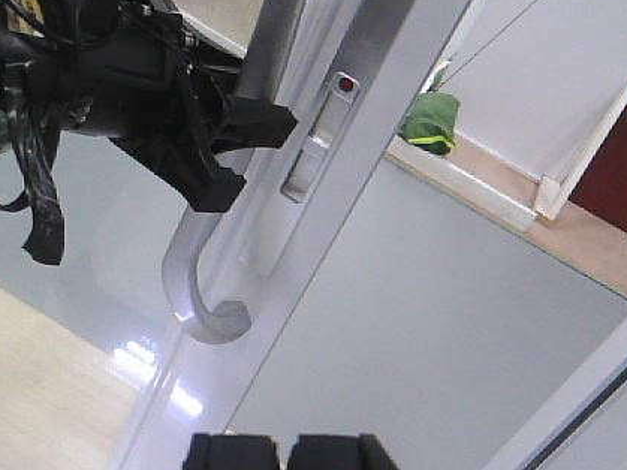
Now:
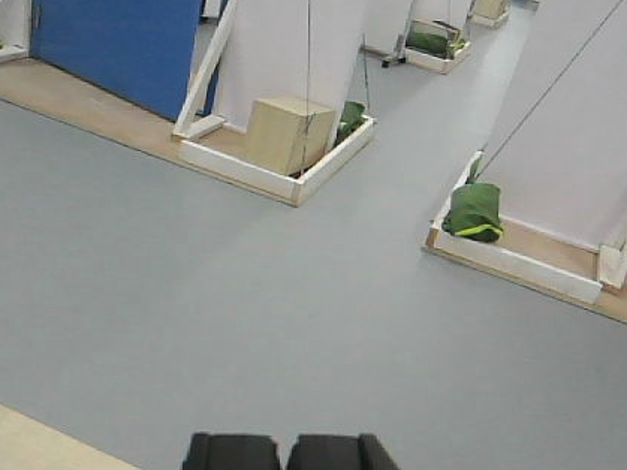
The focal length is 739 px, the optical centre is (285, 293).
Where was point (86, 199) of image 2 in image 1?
hidden
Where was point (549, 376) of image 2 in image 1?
[470, 294]
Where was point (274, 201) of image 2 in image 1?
hidden
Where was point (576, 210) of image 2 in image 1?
[528, 137]
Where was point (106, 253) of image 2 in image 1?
hidden
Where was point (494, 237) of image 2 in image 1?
[445, 150]
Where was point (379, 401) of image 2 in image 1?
[305, 293]
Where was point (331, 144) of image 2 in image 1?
hidden
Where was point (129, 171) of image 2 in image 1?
hidden
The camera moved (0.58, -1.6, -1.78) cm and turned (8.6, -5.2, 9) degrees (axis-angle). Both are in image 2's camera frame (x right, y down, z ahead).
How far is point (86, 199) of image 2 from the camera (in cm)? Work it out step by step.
Same point in image 1: hidden, so can't triangulate
Estimated depth ≈ 256.9 cm
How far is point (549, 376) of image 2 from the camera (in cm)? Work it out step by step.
Same point in image 1: (470, 294)
Lens distortion: small
With the camera's turn undone = (470, 294) rotated by (-8.6, 5.2, -9) degrees = (552, 371)
Shift in y = 371 - 376 = -5 px, too small to triangulate
Estimated depth ≈ 222.6 cm
